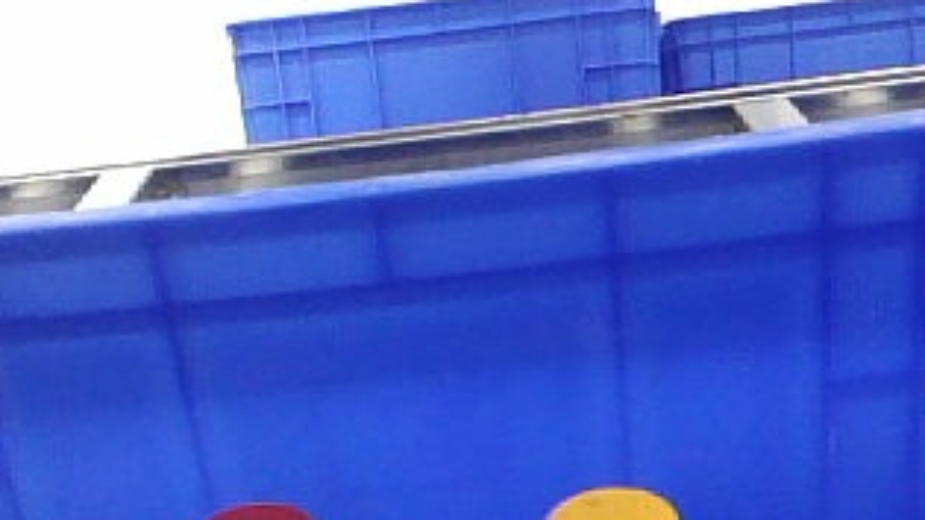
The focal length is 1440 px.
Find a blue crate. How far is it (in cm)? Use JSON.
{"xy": [577, 42], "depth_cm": 146.5}
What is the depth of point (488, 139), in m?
1.115
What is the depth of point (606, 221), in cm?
43.8
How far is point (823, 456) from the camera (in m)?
0.474
